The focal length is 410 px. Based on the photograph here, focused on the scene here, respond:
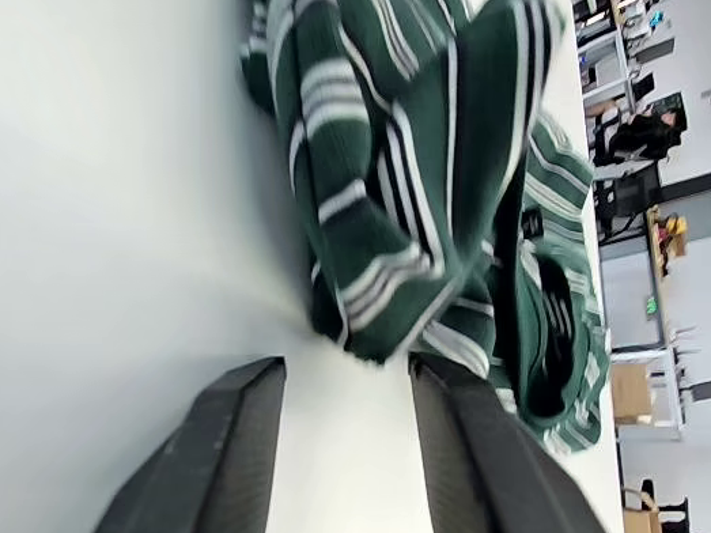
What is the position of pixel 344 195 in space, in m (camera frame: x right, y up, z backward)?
(-0.002, 0.015, -0.092)

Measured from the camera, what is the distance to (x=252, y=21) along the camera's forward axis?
12.4 centimetres

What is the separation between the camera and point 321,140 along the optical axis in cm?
9.4

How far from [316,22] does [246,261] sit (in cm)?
5.6

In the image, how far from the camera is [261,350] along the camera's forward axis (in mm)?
103

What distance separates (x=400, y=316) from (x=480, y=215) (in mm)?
30

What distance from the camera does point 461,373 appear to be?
0.264 ft

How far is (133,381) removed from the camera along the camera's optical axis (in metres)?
0.080

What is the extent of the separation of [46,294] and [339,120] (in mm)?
66

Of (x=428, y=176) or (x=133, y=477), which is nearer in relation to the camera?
(x=133, y=477)

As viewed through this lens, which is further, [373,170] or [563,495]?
[373,170]

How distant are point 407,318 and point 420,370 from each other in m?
0.013

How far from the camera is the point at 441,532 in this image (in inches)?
2.65

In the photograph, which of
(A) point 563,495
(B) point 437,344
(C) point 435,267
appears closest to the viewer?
(A) point 563,495

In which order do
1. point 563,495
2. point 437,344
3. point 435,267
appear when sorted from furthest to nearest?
point 437,344 → point 435,267 → point 563,495

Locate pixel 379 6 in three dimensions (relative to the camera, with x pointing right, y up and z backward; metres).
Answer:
(0.007, 0.069, -0.120)

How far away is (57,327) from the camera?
0.074m

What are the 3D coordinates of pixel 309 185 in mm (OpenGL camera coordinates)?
(-10, 18, -97)

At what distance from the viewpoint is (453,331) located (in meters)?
0.128

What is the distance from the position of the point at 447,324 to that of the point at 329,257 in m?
0.054

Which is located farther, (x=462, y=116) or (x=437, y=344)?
(x=437, y=344)

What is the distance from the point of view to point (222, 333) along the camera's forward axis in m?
0.095
